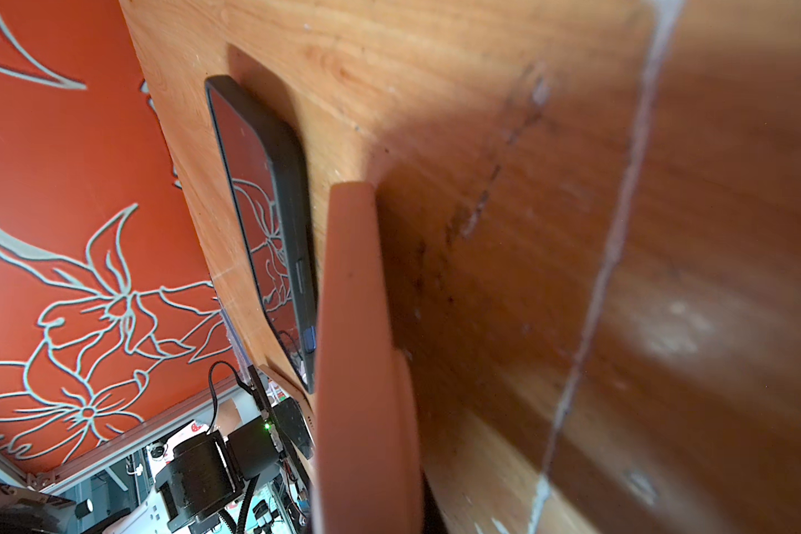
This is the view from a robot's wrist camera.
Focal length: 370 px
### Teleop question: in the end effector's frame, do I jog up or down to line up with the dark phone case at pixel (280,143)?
up

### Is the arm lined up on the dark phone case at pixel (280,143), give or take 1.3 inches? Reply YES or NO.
NO

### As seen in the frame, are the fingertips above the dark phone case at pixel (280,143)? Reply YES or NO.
NO

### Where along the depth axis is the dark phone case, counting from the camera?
5.0 inches

